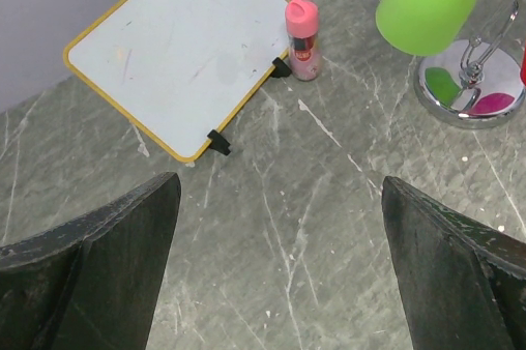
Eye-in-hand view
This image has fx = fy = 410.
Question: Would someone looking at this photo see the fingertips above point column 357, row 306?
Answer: yes

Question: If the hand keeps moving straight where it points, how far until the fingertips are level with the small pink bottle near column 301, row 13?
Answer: 35.6 centimetres

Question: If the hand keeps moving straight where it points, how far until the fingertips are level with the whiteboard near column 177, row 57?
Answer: 34.8 centimetres

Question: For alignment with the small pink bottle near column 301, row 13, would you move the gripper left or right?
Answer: right

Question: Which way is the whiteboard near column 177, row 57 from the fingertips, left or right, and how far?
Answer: left: 14.9 centimetres

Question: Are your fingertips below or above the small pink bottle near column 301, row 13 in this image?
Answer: below

